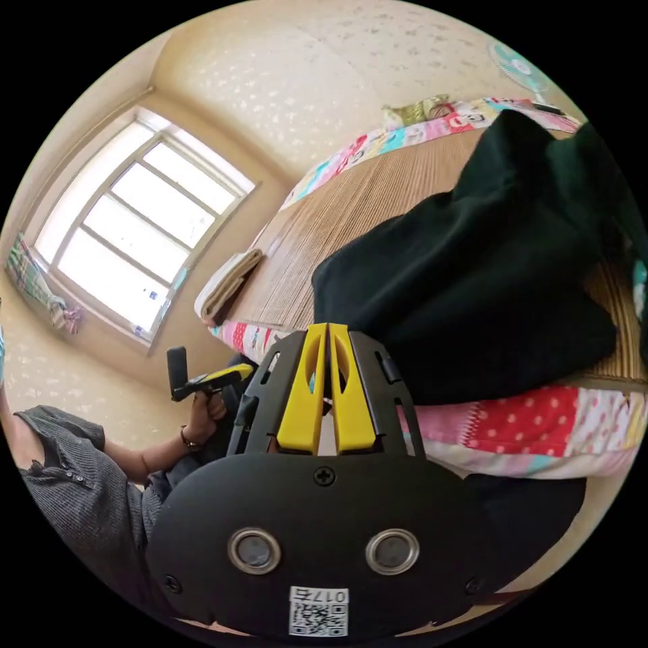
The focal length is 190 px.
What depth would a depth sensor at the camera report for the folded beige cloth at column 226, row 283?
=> Approximately 0.92 m
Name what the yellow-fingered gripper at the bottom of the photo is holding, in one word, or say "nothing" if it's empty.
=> Nothing
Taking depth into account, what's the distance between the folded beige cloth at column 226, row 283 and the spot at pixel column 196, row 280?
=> Approximately 1.14 m
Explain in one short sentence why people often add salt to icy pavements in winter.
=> Salt lowers the freezing point of water, which helps the ice melt.
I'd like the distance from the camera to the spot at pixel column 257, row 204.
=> Approximately 1.90 m
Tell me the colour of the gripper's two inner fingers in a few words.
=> Bright yellow
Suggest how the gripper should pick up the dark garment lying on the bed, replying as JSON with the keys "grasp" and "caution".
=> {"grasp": "pinch a raised fold or a free edge of the fabric", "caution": "avoid catching the mat underneath and lift slowly"}
